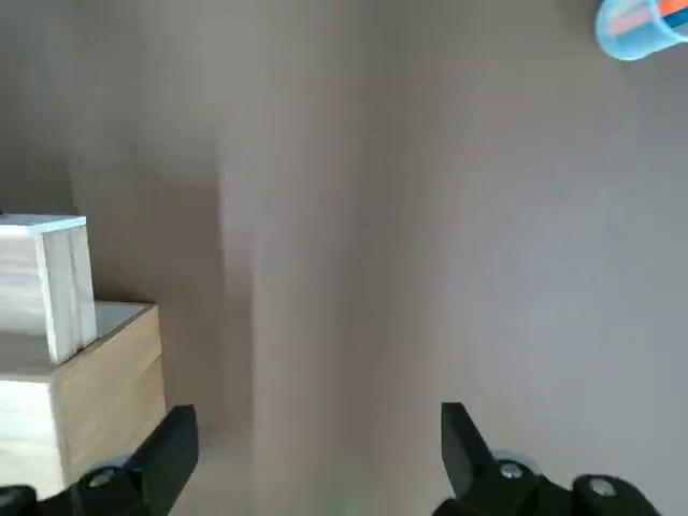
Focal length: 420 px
checking depth order, the cabinet at (112, 399) or the cup at (635, 32) nearer the camera? cup
The point at (511, 435) — depth? Use cm. Number only. 60.6
Could you estimate how far the point at (30, 73) is from the camera? Use cm. Number only. 50.8
Estimate how far from the lens the point at (302, 382) is. Use cm. Number only. 59.8
distance camera the point at (327, 409)
Use cm. Number only. 60.8
How much larger is the depth of the point at (17, 257) than that of the point at (171, 446)? Use cm. Number only. 33.6
